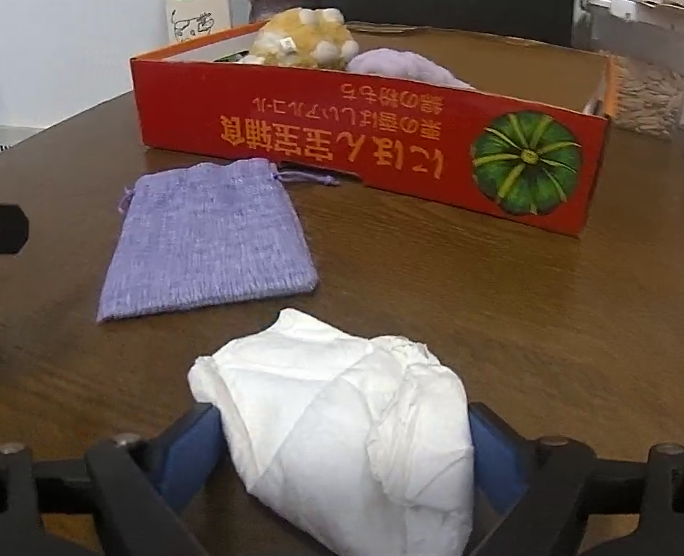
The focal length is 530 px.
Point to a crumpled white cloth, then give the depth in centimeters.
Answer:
(355,439), 12.3 centimeters

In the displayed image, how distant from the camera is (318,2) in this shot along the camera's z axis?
20.71 inches

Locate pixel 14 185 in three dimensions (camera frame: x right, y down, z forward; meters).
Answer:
(-0.254, -0.073, 0.355)

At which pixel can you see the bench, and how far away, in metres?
(664, 346), 0.201 metres

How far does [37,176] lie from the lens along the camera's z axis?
364 mm

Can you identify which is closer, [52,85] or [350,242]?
[350,242]

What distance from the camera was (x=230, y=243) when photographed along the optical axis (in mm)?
260

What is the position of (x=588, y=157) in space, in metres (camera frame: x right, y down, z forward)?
(0.125, -0.061, 0.245)

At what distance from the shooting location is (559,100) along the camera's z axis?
0.436 metres

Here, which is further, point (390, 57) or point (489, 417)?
point (390, 57)

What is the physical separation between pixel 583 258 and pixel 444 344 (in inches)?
4.15

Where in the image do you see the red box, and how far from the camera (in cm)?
[369, 137], 29.9 cm

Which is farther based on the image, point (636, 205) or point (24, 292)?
point (636, 205)

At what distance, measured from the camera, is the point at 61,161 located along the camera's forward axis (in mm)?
388

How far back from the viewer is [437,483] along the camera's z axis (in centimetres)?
11.3

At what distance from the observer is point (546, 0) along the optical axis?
1.345ft

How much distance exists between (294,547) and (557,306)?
0.158m

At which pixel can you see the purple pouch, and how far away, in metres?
(211, 238), 0.264 metres

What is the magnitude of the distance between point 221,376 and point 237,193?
17.8 centimetres

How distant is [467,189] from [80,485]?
25.3 centimetres

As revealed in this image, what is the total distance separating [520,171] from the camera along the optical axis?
0.267m
